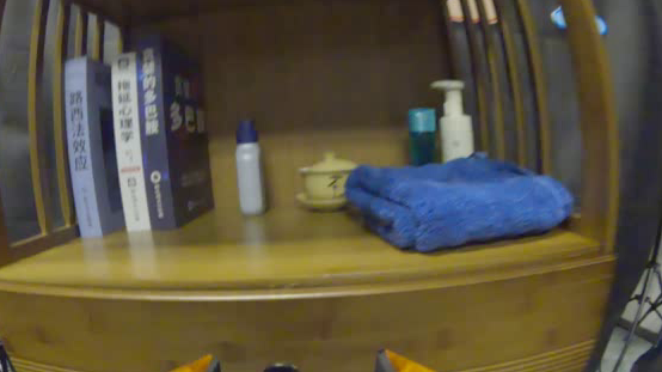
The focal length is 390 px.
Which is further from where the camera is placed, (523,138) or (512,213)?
(523,138)

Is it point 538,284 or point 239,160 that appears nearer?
point 538,284

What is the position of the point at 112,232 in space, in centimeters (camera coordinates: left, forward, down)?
(26.6, 42.4, 6.2)

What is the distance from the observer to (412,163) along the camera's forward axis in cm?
55.2

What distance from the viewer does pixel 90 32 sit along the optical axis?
45.3cm

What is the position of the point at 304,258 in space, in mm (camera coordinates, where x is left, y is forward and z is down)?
(20, 293, 64)

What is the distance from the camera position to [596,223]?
0.27m

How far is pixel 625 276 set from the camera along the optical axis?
30.79 inches

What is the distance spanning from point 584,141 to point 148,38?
483 mm

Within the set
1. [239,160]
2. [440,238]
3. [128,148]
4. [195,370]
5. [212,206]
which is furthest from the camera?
[212,206]

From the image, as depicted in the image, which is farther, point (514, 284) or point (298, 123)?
point (298, 123)

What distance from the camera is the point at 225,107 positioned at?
0.59 m

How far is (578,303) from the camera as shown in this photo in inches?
9.78

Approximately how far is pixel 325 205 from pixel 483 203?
0.769 ft

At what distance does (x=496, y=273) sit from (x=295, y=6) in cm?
54.1

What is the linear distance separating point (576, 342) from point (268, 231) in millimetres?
321

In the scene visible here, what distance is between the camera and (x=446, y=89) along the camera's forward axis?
502 millimetres

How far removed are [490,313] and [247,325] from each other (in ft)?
0.55

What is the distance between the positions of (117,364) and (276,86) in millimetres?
488

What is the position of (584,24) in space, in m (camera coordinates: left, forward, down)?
(-0.210, 0.244, -0.155)

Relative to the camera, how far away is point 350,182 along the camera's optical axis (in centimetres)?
42.0

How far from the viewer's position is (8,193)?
1.678 ft

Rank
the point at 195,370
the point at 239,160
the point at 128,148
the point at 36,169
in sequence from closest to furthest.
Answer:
the point at 195,370 → the point at 36,169 → the point at 128,148 → the point at 239,160
